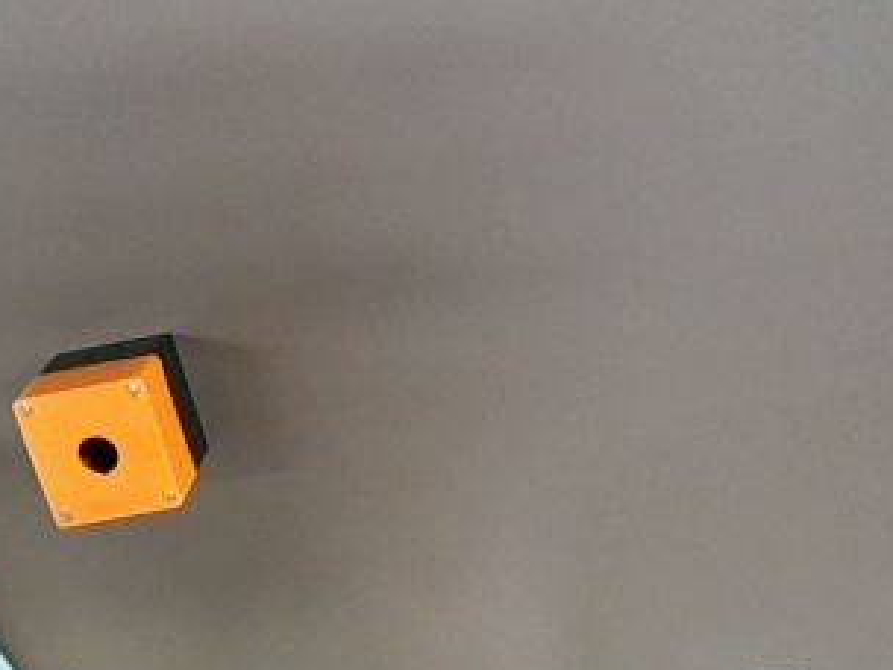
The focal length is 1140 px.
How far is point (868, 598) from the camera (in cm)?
70.1
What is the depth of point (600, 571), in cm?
69.5
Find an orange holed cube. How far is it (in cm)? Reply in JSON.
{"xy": [107, 418], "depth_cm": 59.0}
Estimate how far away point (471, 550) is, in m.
0.690
